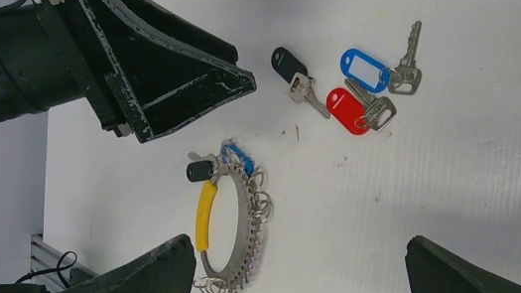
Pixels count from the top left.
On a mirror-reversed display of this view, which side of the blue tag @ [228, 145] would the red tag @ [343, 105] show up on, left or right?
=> Left
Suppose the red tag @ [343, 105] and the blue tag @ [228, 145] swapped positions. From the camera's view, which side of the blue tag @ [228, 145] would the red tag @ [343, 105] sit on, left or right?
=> Left
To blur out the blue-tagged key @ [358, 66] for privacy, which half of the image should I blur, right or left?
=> Right
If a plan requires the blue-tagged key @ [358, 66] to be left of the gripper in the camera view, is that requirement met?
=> No
